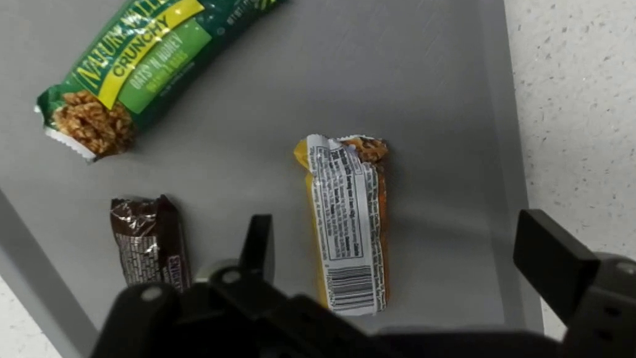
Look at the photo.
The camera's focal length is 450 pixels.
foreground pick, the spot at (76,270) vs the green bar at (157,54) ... the green bar at (157,54)
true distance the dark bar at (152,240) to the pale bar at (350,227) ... 10.8 centimeters
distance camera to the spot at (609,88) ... 25.5 centimeters
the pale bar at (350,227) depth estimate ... 24.4 centimeters
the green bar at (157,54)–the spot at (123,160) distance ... 7.5 centimeters
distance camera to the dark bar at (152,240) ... 24.4 centimeters
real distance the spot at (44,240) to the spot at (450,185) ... 24.7 centimeters
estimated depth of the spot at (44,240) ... 27.0 centimeters
